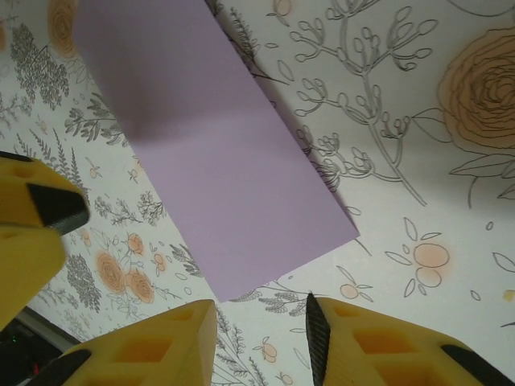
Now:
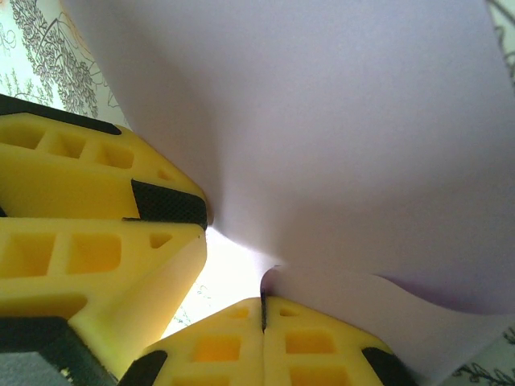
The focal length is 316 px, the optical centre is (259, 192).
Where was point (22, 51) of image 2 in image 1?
[12, 76]
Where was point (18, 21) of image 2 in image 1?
[14, 56]
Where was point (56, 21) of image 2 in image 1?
[46, 46]
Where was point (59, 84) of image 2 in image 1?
[41, 86]
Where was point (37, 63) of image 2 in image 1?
[25, 79]
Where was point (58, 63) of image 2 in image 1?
[43, 72]
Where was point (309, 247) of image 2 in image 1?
[169, 101]
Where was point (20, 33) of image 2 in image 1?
[14, 63]
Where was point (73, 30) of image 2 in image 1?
[57, 48]
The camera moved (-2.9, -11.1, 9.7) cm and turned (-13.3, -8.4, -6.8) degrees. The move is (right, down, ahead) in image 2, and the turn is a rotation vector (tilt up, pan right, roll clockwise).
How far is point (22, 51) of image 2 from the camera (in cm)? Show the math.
Same point in image 1: (12, 76)
Lens distortion: small
Without the rotation = (12, 76) rotated by (13.3, 8.4, 6.8) degrees = (74, -28)
Parallax in y = -28 − 51 = -79 px
Pixels from centre = -28 − 192 = -220 px
Depth = (focal length × move down − pixels from centre × move ahead) ÷ parallax = (316 × (-11.1) − (-220) × 9.7) ÷ (-79) = (-3507.6 − (-2134)) ÷ (-79) = -1373.6 ÷ (-79) = 17.4 cm
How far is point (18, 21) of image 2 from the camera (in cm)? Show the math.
Same point in image 1: (14, 56)
Lens distortion: small
Without the rotation = (14, 56) rotated by (13.3, 8.4, 6.8) degrees = (75, -51)
Parallax in y = -51 − 21 = -72 px
Pixels from centre = -51 − 192 = -243 px
Depth = (focal length × move down − pixels from centre × move ahead) ÷ parallax = (316 × (-11.1) − (-243) × 9.7) ÷ (-72) = (-3507.6 − (-2357.1)) ÷ (-72) = -1150.5 ÷ (-72) = 16.0 cm
